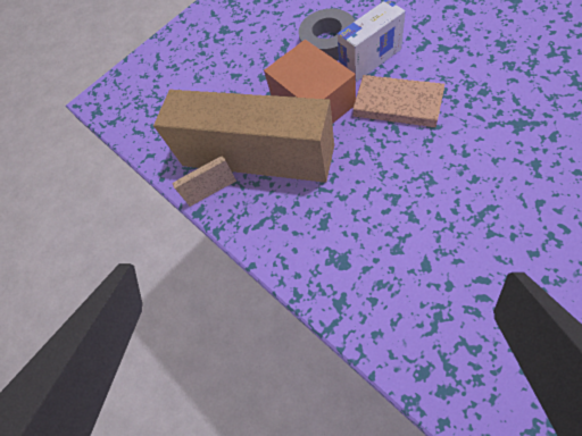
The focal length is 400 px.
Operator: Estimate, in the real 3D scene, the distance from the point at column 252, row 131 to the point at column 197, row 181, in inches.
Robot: 2.8
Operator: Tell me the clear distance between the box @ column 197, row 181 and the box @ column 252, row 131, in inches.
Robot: 0.2
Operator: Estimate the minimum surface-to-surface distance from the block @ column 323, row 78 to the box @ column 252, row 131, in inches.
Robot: 0.3
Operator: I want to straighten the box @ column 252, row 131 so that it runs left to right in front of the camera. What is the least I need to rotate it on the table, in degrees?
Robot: 13
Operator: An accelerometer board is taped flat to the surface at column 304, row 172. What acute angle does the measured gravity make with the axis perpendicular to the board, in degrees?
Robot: 90
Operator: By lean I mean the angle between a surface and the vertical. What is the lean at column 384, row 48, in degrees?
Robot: 0
